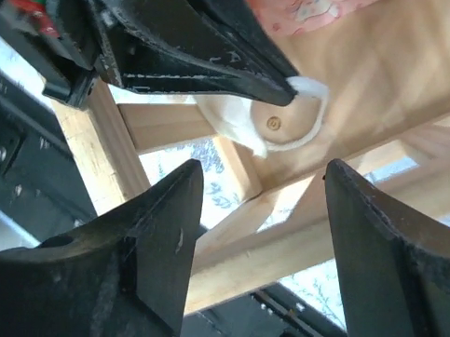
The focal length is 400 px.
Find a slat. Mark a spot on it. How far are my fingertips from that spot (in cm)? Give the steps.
Where the fingertips would meet: at (263, 167), depth ≈ 14.9 cm
Slat: at (164, 125), depth ≈ 23.4 cm
Ahead = object depth - fingertip depth = 23.4 - 14.9 = 8.5 cm
Right of the fingertips ≈ -5.8 cm
Down from the fingertips ≈ -1.4 cm
Distance = sqrt(ahead^2 + right^2 + down^2) = sqrt(8.5^2 + (-5.8)^2 + (-1.4)^2) = 10.4 cm
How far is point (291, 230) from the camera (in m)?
0.16
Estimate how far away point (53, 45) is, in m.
0.12
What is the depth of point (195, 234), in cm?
13.3
